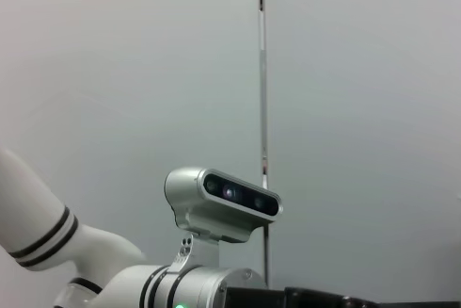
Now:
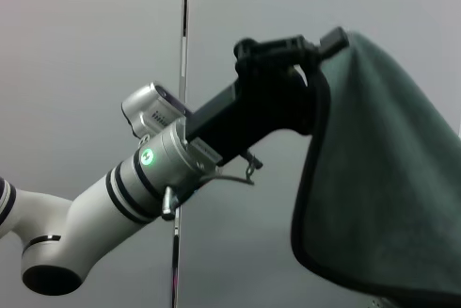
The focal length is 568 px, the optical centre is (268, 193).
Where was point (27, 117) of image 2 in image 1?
[117, 98]
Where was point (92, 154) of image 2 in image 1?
[180, 130]
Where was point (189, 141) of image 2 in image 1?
moved
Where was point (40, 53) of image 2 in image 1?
[124, 34]
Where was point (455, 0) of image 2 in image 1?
out of view
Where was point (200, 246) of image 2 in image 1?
[291, 215]
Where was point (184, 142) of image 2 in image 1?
moved
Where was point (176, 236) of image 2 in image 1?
hidden
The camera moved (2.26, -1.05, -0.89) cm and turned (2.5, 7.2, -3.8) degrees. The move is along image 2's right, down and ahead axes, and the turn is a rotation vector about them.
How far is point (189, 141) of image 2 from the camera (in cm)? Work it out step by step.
Same point in image 1: it moved, so can't triangulate
Estimated depth ≈ 44.5 cm
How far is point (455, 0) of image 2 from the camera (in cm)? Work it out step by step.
Same point in image 1: out of view, so can't triangulate
Estimated depth ≈ 78.2 cm
